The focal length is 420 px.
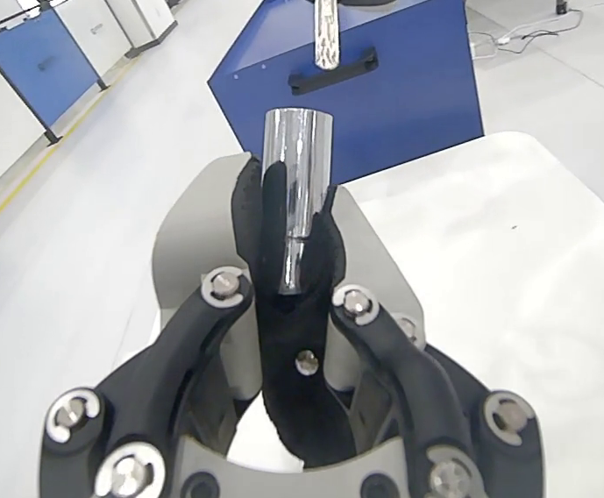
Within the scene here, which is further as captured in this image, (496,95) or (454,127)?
(496,95)

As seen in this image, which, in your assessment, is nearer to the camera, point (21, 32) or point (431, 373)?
point (431, 373)

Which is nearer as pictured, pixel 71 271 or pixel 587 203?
pixel 587 203

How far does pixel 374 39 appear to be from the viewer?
23.17 inches

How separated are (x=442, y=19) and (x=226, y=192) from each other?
599 mm

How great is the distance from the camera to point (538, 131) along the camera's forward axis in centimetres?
156.1

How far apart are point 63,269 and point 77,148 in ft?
6.413

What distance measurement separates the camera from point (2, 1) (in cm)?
464.1

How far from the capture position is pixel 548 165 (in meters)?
0.549

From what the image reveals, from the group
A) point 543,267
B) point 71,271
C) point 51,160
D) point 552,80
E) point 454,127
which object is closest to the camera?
point 543,267

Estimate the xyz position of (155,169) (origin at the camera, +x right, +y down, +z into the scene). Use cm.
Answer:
(-93.2, -50.2, 261.3)

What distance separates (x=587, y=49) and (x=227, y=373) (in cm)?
237.1

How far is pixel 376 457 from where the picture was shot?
0.223ft

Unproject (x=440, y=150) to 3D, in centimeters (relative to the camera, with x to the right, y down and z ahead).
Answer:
(23.5, -16.7, 69.9)

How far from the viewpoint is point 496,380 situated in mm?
387

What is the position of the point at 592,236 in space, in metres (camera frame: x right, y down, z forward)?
(0.315, -0.013, 0.451)

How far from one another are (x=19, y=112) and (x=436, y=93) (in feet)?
14.331

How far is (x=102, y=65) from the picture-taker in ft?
16.638

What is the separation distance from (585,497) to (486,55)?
2302 millimetres

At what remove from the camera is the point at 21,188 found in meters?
3.369

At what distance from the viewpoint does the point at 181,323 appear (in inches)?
3.22

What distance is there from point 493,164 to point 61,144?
14.333 feet

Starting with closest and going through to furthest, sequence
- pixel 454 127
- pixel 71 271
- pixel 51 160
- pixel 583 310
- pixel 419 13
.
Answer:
pixel 583 310
pixel 419 13
pixel 454 127
pixel 71 271
pixel 51 160
